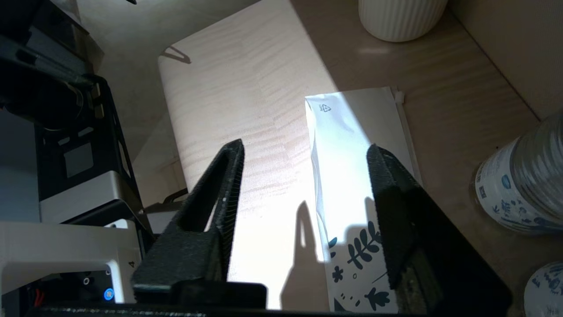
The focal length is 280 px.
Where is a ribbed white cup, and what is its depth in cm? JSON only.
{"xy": [397, 20], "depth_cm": 28.1}
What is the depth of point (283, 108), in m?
0.318
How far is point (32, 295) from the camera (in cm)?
38.4
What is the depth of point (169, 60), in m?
0.382
